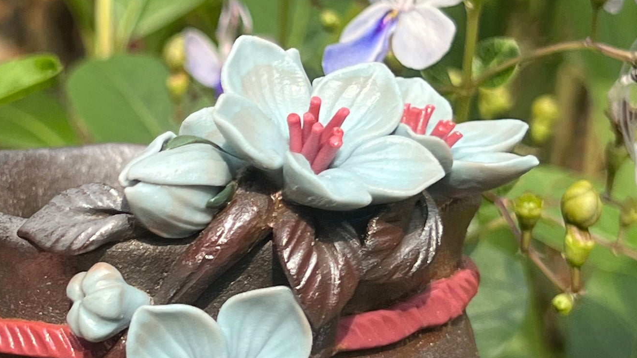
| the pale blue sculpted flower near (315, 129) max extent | 1.4 inches |
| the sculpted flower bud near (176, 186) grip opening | 0.6 inches |
